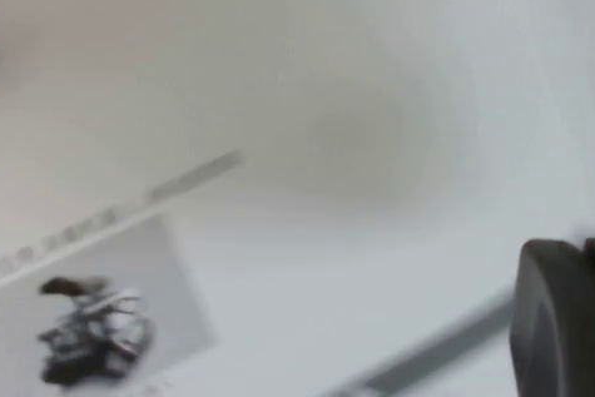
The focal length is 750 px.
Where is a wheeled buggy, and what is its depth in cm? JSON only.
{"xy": [93, 333], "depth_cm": 15.5}
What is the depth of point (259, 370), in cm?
16.6
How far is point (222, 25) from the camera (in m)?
0.163
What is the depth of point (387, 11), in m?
0.179
